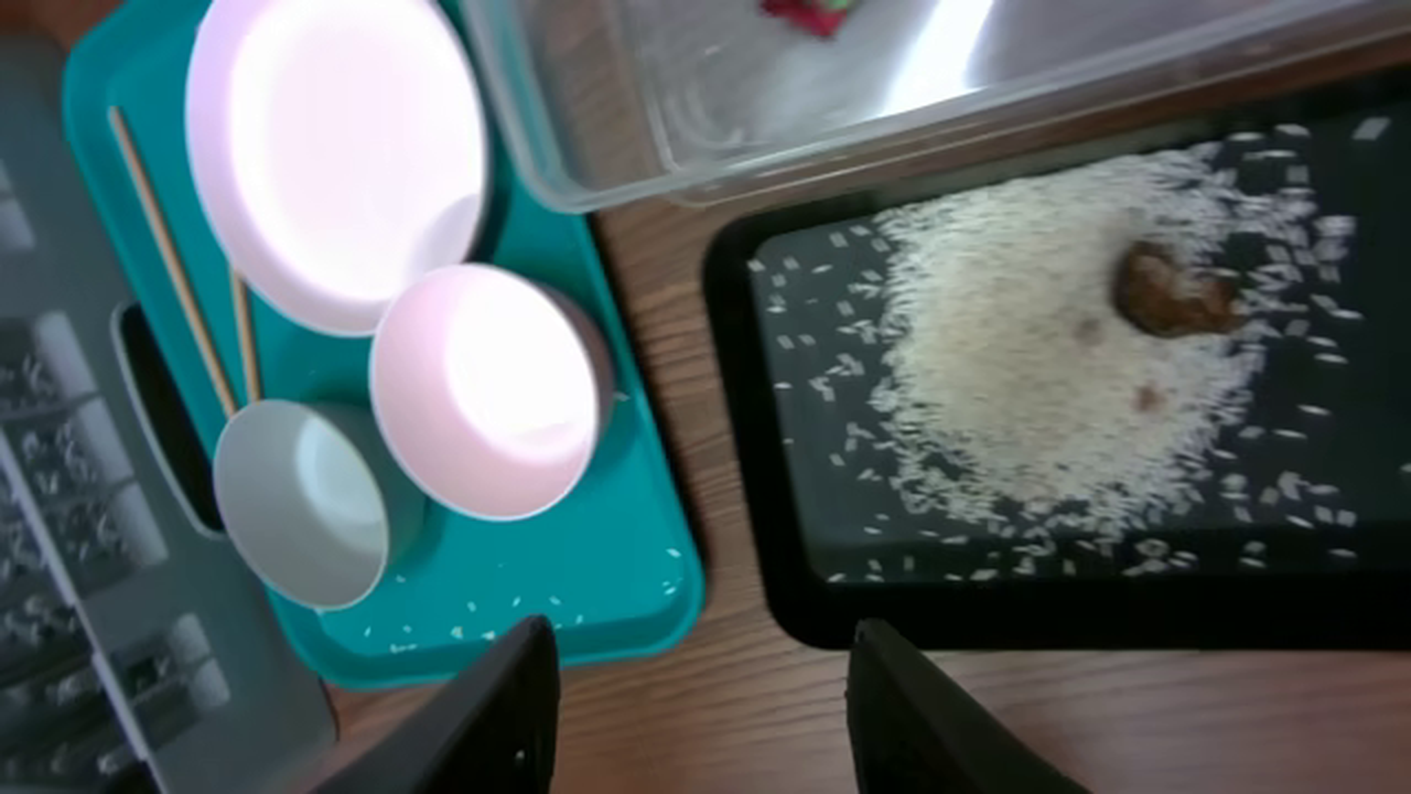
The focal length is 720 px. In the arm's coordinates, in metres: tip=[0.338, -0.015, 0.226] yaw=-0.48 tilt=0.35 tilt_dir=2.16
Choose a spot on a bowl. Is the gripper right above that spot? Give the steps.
Bowl: at (336, 117)
Going straight down, the gripper lands at: (868, 344)
Offset right in the image ≈ -0.270 m
Offset up in the image ≈ 0.102 m
Image right, in the arm's axes = (cos(yaw), sin(yaw)) = (cos(-0.48), sin(-0.48)) = (0.887, -0.462)
Image up, in the arm's axes = (-sin(yaw), cos(yaw)) = (0.462, 0.887)
Move = offset right × image right + offset up × image up = -0.270 × (0.887, -0.462) + 0.102 × (0.462, 0.887) = (-0.192, 0.215) m
Goal = tip + move = (0.338, -0.015) + (-0.192, 0.215) = (0.146, 0.200) m
Distance to move = √((-0.192)² + 0.215²) = 0.288 m
Lined up (within 0.02 m)? 0.288 ≥ 0.02, so no
